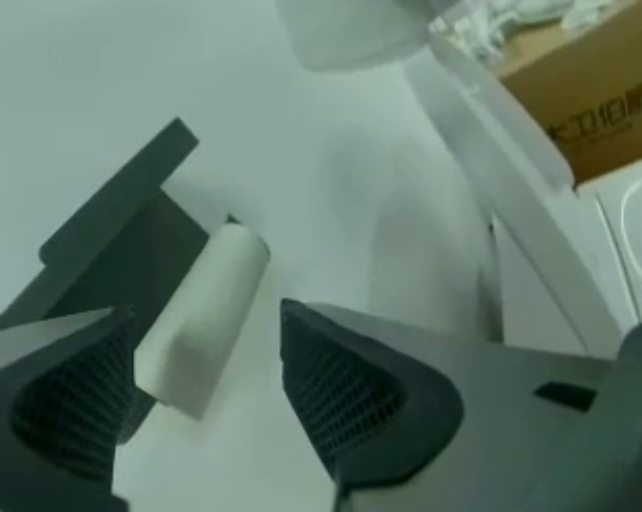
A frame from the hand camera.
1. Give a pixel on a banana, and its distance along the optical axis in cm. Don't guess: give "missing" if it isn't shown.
missing
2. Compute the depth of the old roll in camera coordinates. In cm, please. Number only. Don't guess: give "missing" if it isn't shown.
16.9
